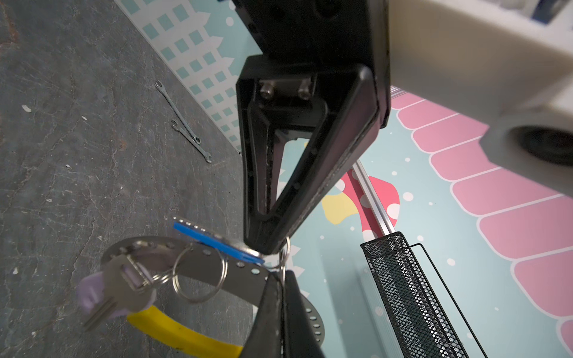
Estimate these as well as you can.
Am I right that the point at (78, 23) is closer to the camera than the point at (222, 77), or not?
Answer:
yes
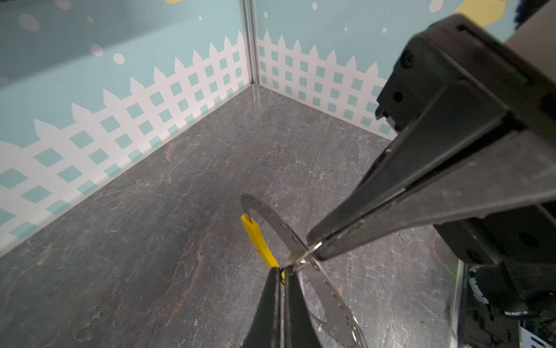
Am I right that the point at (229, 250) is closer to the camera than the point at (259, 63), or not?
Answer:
yes
